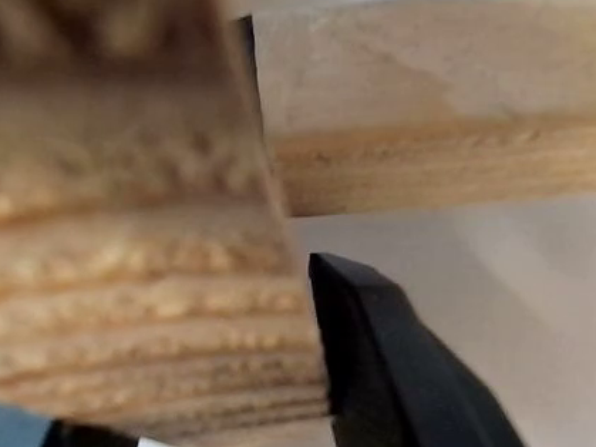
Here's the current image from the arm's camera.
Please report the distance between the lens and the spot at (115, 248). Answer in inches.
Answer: 1.8
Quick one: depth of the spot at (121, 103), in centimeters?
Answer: 3.5
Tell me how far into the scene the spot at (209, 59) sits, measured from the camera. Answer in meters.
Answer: 0.036
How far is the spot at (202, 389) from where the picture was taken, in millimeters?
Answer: 63
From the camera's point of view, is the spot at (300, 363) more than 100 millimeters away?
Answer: no
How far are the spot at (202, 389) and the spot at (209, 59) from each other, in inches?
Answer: 1.9
